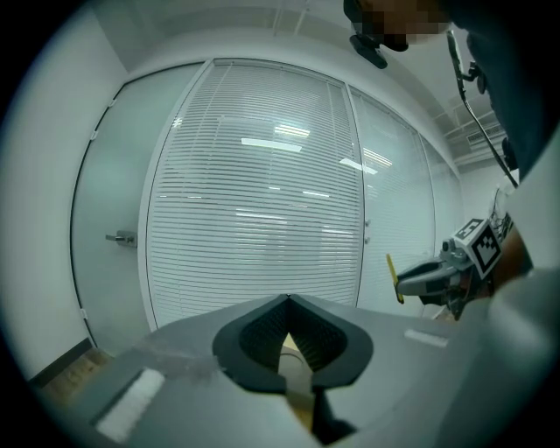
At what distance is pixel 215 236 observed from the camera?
1.676 ft

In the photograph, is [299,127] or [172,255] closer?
[172,255]

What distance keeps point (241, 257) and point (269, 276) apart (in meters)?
0.150

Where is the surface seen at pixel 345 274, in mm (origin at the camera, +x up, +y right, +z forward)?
(-264, 331, 636)

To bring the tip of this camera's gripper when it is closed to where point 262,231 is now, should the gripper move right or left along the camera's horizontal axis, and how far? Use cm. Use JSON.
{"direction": "left", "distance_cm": 9.1}

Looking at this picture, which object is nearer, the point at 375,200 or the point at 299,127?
the point at 299,127

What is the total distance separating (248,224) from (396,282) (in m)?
0.510

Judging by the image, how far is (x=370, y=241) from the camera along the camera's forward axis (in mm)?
679

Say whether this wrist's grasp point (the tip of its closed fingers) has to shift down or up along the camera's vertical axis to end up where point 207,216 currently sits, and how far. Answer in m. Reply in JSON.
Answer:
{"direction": "up", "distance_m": 0.086}

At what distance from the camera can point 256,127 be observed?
0.570m

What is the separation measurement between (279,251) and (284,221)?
133 millimetres

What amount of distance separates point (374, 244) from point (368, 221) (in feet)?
0.477

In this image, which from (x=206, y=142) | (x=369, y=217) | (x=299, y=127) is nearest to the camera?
(x=206, y=142)

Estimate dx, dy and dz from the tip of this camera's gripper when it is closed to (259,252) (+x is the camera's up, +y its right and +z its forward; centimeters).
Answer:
(-6.6, -10.6, 43.7)

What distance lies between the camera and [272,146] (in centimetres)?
58.3

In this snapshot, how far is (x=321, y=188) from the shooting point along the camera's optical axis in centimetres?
62.8

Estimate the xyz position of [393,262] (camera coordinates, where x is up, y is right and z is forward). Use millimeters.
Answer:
(-255, 748, 721)

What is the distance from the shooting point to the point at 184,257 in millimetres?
473

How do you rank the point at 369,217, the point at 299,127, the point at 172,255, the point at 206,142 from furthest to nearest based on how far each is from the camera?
the point at 369,217 > the point at 299,127 > the point at 206,142 > the point at 172,255

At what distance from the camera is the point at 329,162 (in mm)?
648

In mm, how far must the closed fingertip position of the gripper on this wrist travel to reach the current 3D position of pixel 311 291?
565

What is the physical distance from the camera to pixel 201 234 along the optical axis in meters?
0.497

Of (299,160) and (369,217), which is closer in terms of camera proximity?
(299,160)

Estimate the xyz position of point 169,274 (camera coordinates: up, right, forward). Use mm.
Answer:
(-217, -492, 450)

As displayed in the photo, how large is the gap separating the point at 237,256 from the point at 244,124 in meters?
0.638

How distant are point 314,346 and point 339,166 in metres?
0.771

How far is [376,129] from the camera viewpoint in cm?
76.4
